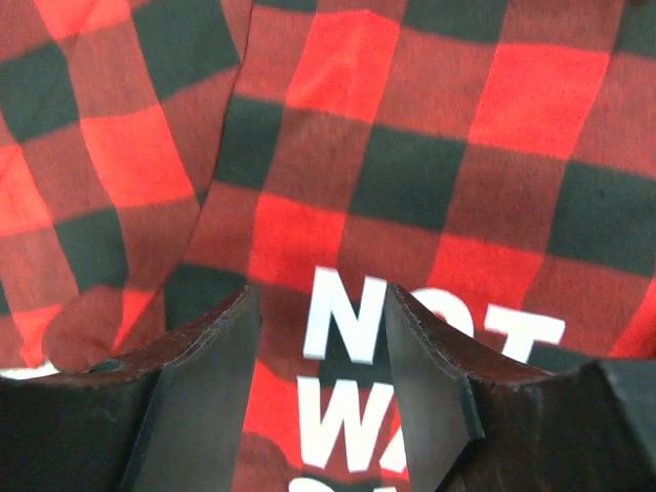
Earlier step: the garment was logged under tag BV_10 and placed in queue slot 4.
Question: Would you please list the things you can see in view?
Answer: Checked garment, white lettering, two gripper fingers

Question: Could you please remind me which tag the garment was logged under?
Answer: BV_10

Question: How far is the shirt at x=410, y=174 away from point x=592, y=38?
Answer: 7.9 centimetres.

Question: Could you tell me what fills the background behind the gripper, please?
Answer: Red and black checked fabric

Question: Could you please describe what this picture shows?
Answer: Two dark gripper fingers are positioned over a red and black checked garment with white lettering printed on it.

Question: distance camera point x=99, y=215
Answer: 17.9 centimetres.

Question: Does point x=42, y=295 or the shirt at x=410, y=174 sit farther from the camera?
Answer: Point x=42, y=295.

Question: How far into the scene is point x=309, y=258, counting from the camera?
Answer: 16.9 centimetres.

